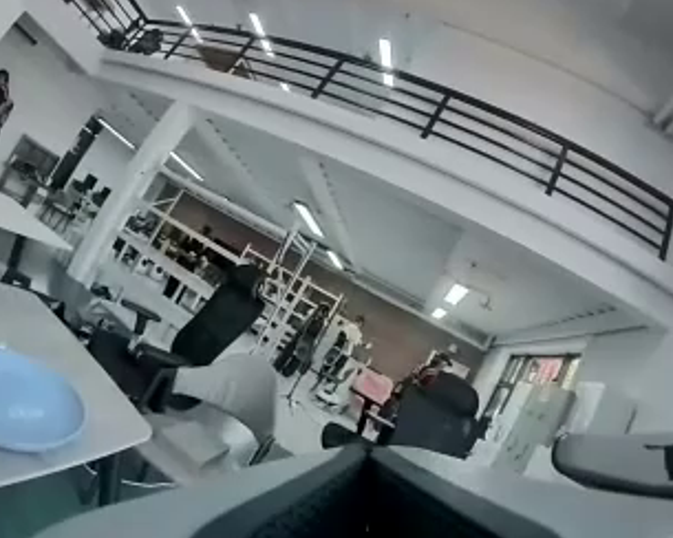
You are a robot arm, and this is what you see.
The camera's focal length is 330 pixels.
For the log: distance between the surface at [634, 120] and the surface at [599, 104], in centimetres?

Approximately 46.5cm.

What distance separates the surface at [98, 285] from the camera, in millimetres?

3725mm, roughly.

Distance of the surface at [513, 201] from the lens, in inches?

Close to 98.2in.

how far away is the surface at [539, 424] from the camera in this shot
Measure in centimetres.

I'd say 264.6cm.

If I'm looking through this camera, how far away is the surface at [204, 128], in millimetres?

Somewhere near 4372mm.

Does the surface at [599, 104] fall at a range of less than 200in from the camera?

yes

